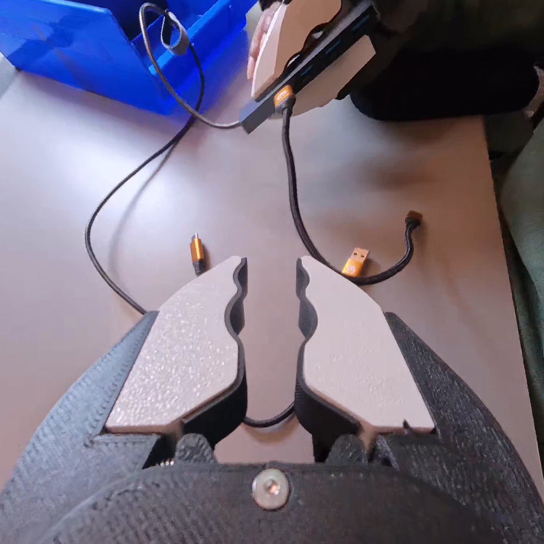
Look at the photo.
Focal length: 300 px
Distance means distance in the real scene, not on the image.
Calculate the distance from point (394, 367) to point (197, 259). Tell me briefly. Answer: Close to 20.3 cm.
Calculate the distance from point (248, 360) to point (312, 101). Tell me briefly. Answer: Close to 19.8 cm.
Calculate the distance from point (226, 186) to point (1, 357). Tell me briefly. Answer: Close to 23.2 cm.
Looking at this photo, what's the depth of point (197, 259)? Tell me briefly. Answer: Maybe 25.3 cm.
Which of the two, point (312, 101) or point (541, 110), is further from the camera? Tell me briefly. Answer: Point (541, 110) is the more distant one.
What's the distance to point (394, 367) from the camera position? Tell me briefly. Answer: Around 7.6 cm.
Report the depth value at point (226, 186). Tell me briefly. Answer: 29.6 cm.
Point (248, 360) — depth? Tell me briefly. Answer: The depth is 21.9 cm.
